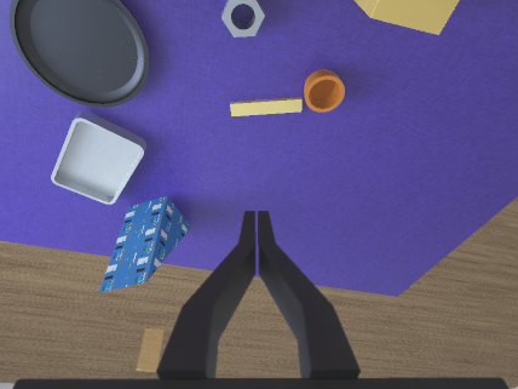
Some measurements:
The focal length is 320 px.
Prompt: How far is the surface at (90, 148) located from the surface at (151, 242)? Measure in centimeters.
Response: 15.8 centimetres

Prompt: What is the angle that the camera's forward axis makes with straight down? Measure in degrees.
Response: 45°

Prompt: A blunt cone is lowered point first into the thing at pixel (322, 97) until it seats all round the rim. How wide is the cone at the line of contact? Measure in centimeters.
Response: 3.8 centimetres

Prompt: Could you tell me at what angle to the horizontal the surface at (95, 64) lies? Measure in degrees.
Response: 0°

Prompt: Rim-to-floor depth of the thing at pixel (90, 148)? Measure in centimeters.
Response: 1.3 centimetres

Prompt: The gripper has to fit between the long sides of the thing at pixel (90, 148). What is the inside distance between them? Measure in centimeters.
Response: 8.5 centimetres

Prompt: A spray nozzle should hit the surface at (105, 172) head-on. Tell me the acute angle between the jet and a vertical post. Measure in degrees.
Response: 0°

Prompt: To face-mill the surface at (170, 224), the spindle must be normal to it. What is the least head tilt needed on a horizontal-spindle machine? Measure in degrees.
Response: 0°

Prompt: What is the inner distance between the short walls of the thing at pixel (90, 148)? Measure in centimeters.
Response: 12.9 centimetres

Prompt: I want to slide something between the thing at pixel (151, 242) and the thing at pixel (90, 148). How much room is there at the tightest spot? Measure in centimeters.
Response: 3.0 centimetres

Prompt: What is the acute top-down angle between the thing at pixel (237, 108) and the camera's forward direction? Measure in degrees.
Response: 89°

